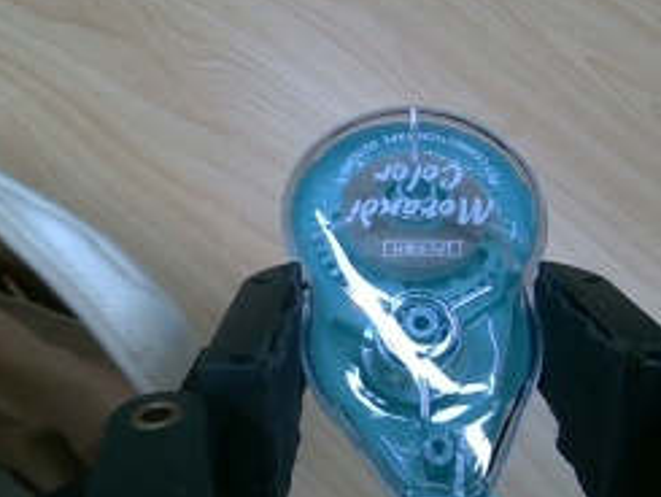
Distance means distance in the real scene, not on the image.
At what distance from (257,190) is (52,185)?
0.091m

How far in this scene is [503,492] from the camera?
0.669 ft

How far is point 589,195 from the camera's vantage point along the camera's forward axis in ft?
0.834

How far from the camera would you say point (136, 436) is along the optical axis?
0.210 ft

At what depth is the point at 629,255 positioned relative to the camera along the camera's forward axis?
9.50 inches

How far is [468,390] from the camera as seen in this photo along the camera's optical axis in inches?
3.36

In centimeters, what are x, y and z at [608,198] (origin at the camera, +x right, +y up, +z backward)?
(12.4, 2.2, -25.3)

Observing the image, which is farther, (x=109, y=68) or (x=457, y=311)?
(x=109, y=68)

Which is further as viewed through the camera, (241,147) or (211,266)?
(241,147)

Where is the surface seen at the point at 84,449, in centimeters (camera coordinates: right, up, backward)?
(-8.5, -7.0, -20.8)

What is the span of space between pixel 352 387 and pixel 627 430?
0.039m

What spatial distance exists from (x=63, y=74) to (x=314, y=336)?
259mm

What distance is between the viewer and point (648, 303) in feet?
0.760

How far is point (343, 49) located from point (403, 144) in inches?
8.36

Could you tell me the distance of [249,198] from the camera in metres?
0.261

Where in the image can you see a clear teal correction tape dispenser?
[411, 276]

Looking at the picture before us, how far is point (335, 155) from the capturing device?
103mm

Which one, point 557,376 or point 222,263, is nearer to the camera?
point 557,376
